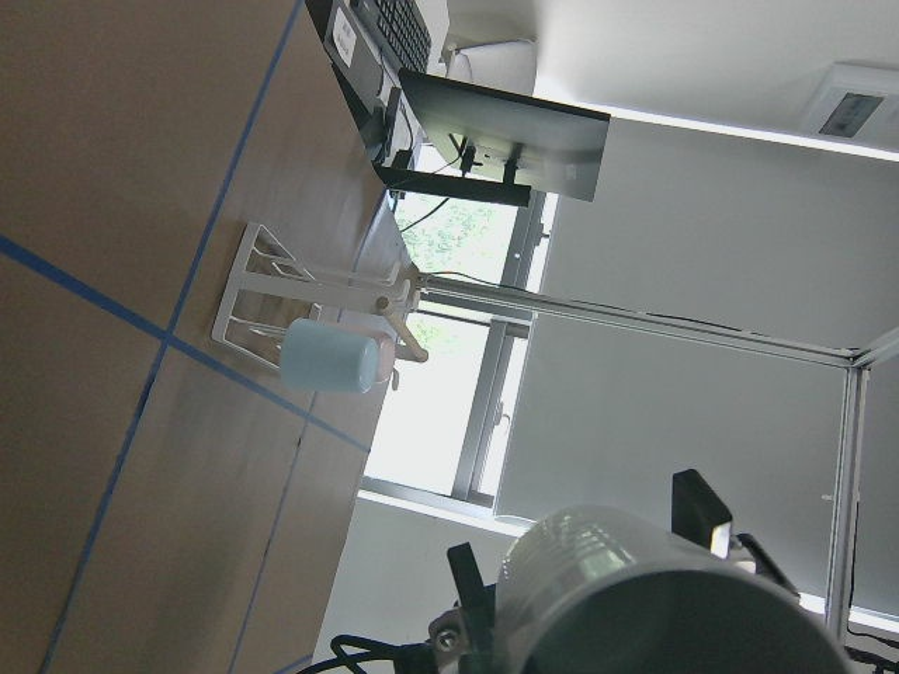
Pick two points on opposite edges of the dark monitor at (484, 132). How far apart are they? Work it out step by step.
True span ≈ 31.1 cm
Edge pixels: (417, 118), (599, 158)
Apparent span = √((599 − 417)² + (158 − 118)²) = 186 px
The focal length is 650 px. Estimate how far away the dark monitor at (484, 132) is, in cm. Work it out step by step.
Distance = focal length × true span / apparent span = 650 × 31.1 / 186 = 108.7 cm
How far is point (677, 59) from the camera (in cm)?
237.1
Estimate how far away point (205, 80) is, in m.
0.57
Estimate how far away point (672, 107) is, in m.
2.64
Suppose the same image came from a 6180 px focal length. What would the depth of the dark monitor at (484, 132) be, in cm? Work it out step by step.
Distance = focal length × true span / apparent span = 6180 × 31.1 / 186 = 1033.3 cm
